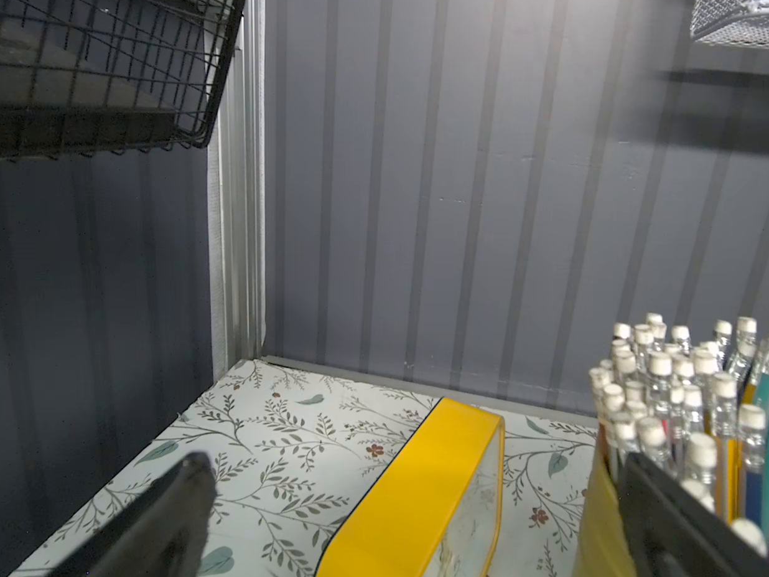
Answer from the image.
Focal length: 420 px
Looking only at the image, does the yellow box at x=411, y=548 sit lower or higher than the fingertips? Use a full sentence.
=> The yellow box at x=411, y=548 is lower in the image.
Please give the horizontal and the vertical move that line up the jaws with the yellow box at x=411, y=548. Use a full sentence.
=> In its own frame, the gripper should go toward the yellow box at x=411, y=548 by 0.001 m left and 0.106 m down.
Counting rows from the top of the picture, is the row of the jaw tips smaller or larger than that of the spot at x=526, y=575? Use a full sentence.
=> The row number is smaller for the jaw tips.
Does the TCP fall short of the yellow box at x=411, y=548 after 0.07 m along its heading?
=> No
